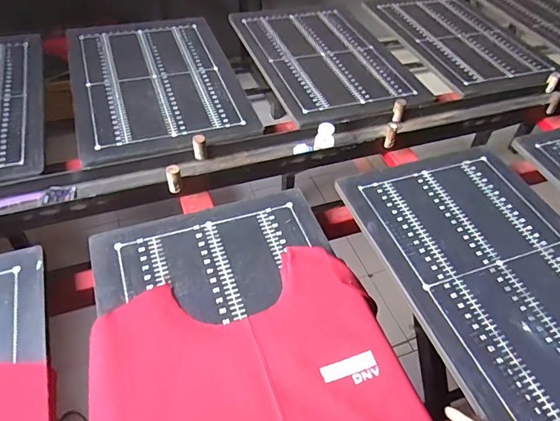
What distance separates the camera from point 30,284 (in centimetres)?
70.6

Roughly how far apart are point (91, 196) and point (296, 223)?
15.16 inches

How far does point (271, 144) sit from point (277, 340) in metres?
0.46

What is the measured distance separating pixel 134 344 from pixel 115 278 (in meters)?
0.14

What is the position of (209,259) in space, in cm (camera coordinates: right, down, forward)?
(-12.2, 8.5, 75.8)

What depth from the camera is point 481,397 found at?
0.61m

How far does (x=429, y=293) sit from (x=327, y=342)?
209mm

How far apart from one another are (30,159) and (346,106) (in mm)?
733

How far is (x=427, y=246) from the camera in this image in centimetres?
80.1

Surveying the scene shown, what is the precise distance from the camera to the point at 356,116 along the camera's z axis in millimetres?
1024

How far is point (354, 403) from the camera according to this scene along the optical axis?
58.7cm

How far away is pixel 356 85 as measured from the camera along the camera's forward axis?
118.7 centimetres

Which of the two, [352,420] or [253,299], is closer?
[352,420]

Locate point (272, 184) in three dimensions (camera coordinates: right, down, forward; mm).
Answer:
(-40, -142, 2332)

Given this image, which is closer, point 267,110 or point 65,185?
point 65,185

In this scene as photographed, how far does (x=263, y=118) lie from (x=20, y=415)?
7.045 ft

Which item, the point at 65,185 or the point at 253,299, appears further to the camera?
the point at 65,185

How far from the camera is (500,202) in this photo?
89.1 cm

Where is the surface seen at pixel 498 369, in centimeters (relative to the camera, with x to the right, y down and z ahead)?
(33.5, 24.3, 64.3)

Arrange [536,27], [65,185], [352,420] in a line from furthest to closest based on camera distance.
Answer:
[536,27] > [65,185] > [352,420]

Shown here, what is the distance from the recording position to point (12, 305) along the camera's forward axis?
26.83 inches

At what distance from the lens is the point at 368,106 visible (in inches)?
42.85

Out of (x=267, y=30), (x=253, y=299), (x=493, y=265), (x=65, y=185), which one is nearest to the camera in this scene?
(x=253, y=299)
